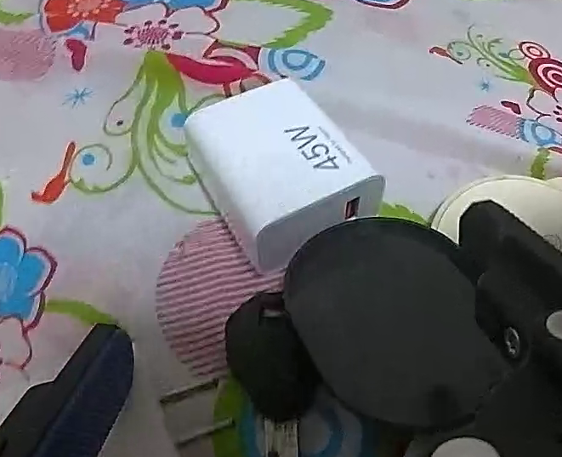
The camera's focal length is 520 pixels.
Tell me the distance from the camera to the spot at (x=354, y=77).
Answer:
Approximately 22.3 centimetres.
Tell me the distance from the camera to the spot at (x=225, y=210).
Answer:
Approximately 16.8 centimetres.
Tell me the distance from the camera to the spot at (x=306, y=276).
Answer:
Approximately 14.6 centimetres.
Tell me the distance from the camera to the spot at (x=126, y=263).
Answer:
Approximately 16.9 centimetres.
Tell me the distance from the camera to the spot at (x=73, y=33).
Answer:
Approximately 25.5 centimetres.
